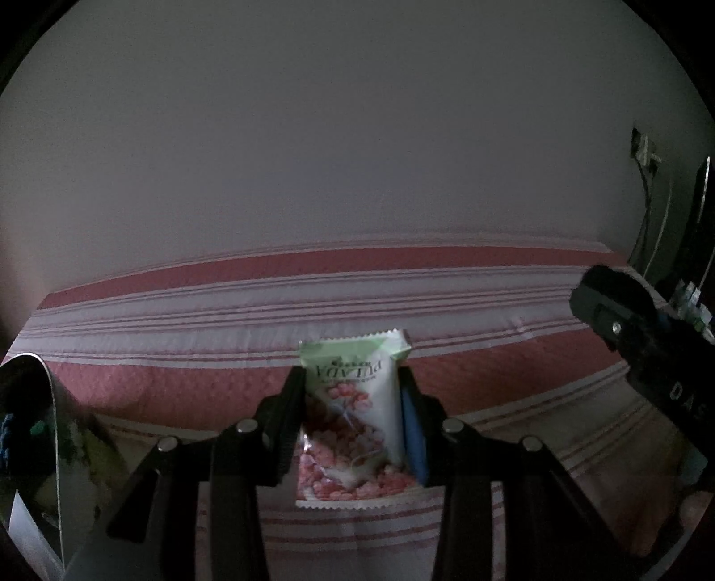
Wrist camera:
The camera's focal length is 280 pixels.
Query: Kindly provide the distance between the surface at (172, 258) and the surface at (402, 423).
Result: ~14.7 inches.
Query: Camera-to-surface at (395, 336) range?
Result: ~4.6 inches.
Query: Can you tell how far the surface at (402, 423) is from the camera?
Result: ~3.8 inches.
